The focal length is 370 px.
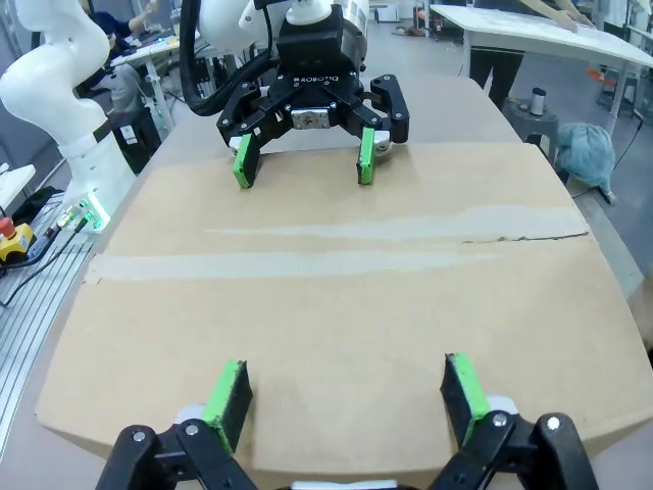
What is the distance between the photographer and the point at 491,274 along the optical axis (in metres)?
0.200

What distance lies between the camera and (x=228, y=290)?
213 millimetres

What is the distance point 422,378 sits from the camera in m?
0.163

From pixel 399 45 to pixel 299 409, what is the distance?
3.685 m

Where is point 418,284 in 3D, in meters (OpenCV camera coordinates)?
(0.051, 0.017, 0.201)

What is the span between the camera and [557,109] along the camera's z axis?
90.59 inches

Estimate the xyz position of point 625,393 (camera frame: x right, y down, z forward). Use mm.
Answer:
(155, 72, 136)

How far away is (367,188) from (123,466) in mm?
231

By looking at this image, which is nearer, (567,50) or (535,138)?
(567,50)

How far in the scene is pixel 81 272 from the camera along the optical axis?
1.260 feet

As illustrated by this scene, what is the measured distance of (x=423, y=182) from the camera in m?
0.265

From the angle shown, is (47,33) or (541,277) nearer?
(541,277)

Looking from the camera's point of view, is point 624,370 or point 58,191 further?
point 58,191

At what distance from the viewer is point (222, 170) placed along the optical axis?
0.308 meters

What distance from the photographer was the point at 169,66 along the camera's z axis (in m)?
1.948

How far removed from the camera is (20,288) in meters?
0.567

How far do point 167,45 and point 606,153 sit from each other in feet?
7.699

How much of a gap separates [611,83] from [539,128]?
2538mm

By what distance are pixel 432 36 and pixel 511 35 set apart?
2702mm

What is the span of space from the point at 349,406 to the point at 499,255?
12.7 cm

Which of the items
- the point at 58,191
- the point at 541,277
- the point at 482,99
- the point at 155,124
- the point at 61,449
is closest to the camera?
the point at 541,277

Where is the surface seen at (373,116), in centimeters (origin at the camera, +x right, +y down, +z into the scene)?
(3.5, -10.4, 26.5)

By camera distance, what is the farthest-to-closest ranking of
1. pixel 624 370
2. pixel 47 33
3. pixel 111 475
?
pixel 47 33 → pixel 624 370 → pixel 111 475
